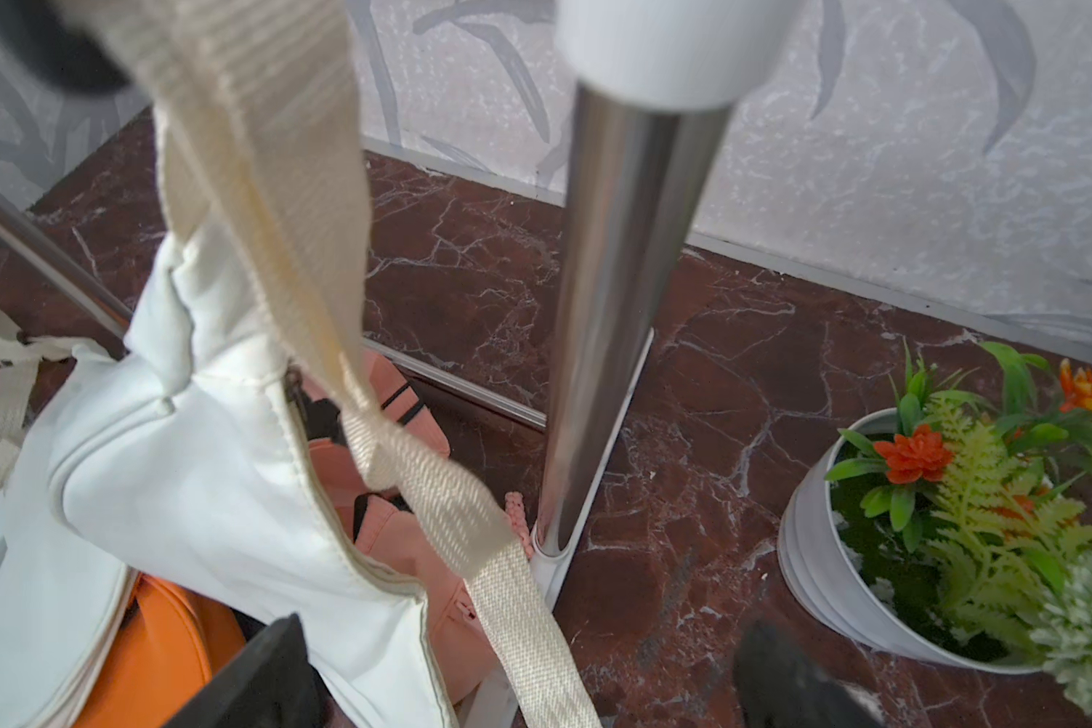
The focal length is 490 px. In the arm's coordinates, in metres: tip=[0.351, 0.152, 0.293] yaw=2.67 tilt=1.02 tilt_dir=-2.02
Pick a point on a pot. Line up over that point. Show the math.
Pot: pixel (809, 548)
Spot straight below the gripper: (526, 661)
Offset right in the picture ≈ 0.169 m
Offset up in the picture ≈ 0.061 m
Picture right, in the arm's axes = (cos(yaw), sin(yaw)) = (cos(2.67), sin(2.67)) = (-0.891, 0.454)
Picture up, in the arm's axes = (-sin(yaw), cos(yaw)) = (-0.454, -0.891)
Move = offset right · picture right + offset up · picture up = 0.169 · (-0.891, 0.454) + 0.061 · (-0.454, -0.891) = (-0.178, 0.022) m
New position = tip + move = (0.351, 0.152) + (-0.178, 0.022) = (0.173, 0.174) m
Length of the move = √((-0.178)² + 0.022²) = 0.179 m
Lined up to begin with (within 0.02 m)? 0.179 ≥ 0.02, so no
